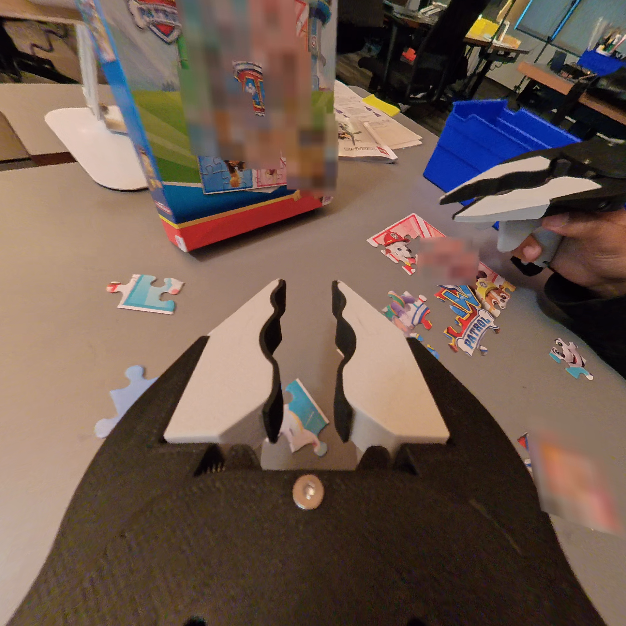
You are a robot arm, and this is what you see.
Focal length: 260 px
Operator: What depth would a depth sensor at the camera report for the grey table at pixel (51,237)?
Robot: The camera sees the grey table at pixel (51,237) at a depth of 21.5 cm.
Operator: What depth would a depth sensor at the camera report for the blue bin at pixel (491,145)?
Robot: The camera sees the blue bin at pixel (491,145) at a depth of 36.3 cm.
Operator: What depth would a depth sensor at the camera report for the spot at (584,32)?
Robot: The camera sees the spot at (584,32) at a depth of 389.3 cm.
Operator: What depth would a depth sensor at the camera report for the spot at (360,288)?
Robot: The camera sees the spot at (360,288) at a depth of 27.0 cm.
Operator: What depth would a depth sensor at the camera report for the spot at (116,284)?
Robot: The camera sees the spot at (116,284) at a depth of 20.5 cm.
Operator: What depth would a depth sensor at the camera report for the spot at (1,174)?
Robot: The camera sees the spot at (1,174) at a depth of 23.7 cm.
